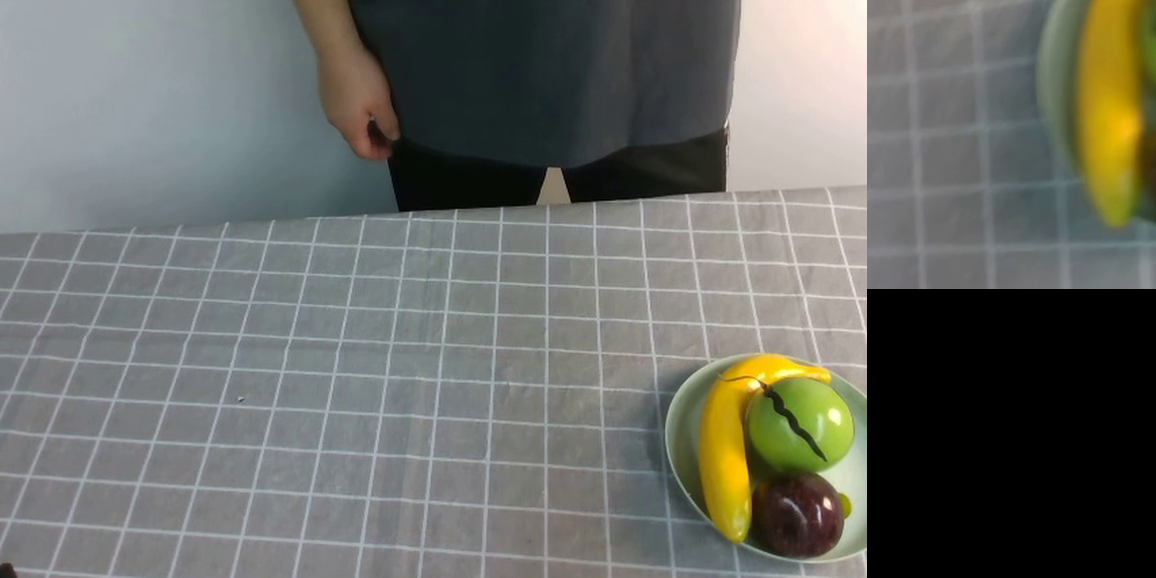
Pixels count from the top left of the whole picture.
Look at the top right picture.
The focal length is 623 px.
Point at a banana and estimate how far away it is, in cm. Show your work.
Position in the image: (1108, 104)
Edge pixels: (1075, 81), (1142, 92)
Span in the image = sqrt((1142 - 1075)^2 + (92 - 81)^2) = 68 px
Real span ≈ 3.9 cm
Depth = focal length * real span / span in the image = 623 * 3.9 / 68 = 35.7 cm
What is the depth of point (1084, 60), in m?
0.35
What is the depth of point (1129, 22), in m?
0.34
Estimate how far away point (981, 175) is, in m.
0.41
